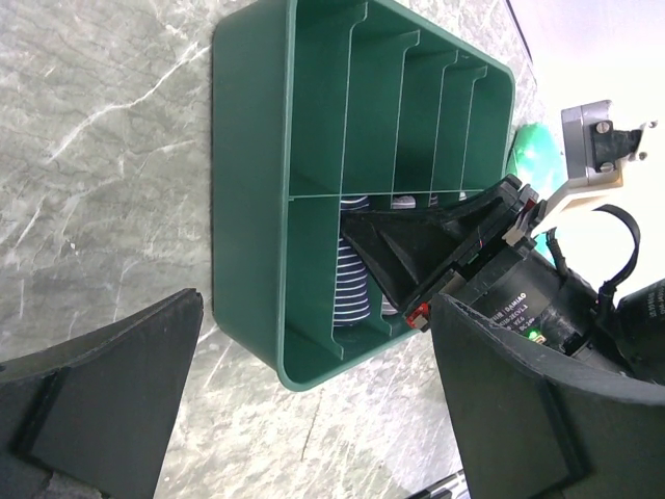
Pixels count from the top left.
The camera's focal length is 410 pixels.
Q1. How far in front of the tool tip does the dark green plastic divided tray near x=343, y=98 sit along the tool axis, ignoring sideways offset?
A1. Roughly 0.153 m ahead of the tips.

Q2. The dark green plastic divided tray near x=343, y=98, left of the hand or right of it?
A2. The dark green plastic divided tray near x=343, y=98? right.

